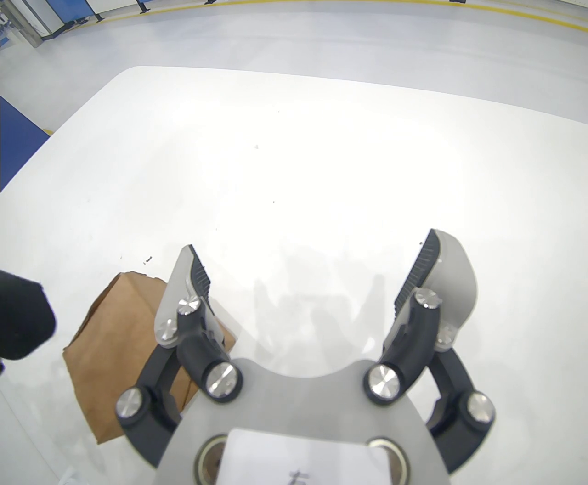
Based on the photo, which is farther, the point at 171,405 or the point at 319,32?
the point at 319,32

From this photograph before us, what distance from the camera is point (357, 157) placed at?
29.1cm

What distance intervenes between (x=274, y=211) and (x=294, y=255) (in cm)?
6.3

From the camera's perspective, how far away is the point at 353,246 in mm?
236

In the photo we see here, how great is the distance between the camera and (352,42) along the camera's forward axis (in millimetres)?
1712

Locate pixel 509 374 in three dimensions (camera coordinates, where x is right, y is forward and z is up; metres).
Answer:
(0.164, 0.166, -0.115)

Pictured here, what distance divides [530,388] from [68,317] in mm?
467

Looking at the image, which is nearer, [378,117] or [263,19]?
[378,117]

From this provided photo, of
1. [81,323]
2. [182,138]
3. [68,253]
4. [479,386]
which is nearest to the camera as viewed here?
[479,386]

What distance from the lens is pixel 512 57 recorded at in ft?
4.512

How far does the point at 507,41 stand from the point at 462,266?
7.908ft

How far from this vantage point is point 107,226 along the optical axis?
0.296m

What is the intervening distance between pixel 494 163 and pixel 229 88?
44.0cm

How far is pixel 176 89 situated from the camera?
0.443 m

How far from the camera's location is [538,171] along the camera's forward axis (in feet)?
0.806

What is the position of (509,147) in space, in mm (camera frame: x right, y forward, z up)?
(255, 266, 103)

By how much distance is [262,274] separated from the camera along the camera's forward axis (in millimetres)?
235

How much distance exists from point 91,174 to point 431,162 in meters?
0.531

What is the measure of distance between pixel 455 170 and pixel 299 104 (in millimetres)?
250

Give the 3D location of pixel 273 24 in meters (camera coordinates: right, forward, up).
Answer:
(-0.288, 2.108, 2.047)

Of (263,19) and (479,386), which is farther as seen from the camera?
(263,19)

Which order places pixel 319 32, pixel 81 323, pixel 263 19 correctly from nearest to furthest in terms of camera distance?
pixel 81 323 < pixel 319 32 < pixel 263 19

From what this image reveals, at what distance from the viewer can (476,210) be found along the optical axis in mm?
235
